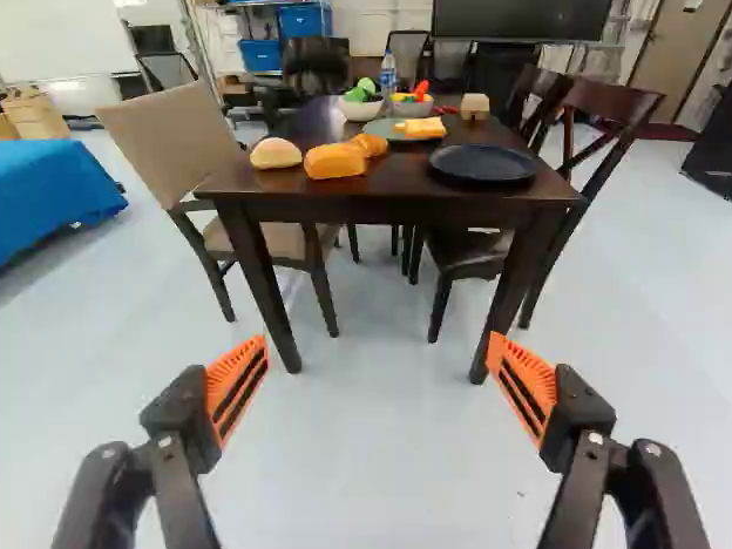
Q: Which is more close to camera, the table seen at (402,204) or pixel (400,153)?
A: The table seen at (402,204) is closer to the camera.
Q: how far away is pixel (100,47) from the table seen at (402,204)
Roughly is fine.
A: 538 centimeters
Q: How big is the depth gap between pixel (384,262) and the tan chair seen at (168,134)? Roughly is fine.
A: Depth difference is 65 centimeters.
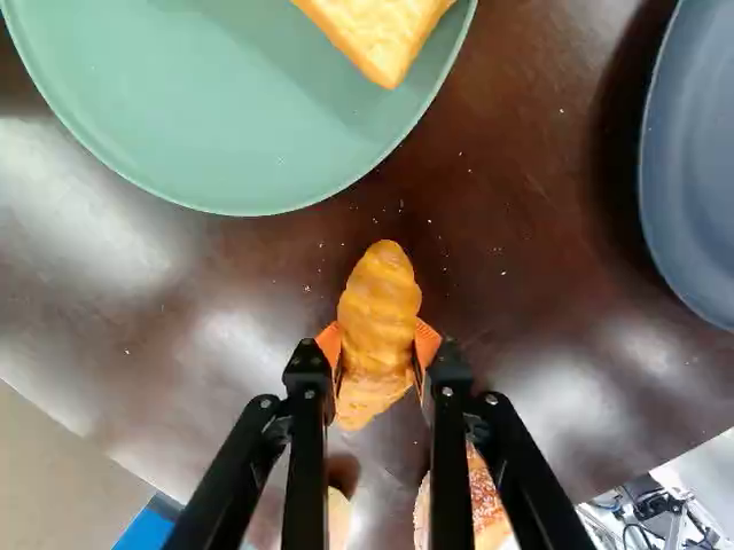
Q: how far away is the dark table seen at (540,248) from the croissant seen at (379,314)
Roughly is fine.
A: 11 centimeters
